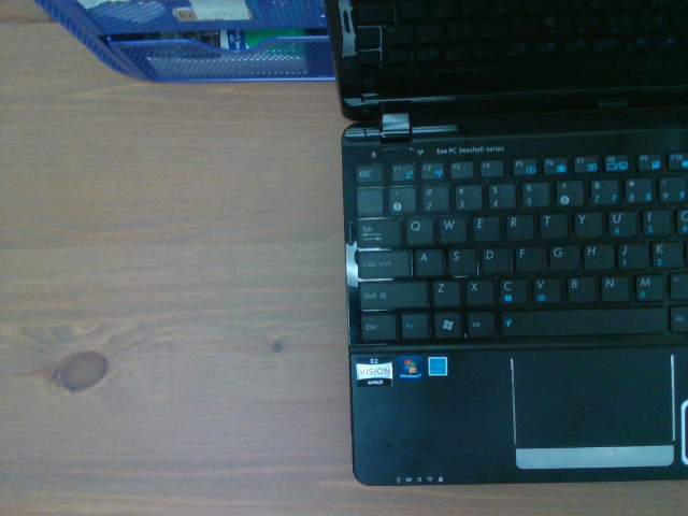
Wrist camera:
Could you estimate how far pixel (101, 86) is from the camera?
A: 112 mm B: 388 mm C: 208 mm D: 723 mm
B

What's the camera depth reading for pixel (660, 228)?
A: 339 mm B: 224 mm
A

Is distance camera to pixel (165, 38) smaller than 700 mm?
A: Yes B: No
A

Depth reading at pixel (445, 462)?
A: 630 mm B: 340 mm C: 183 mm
B

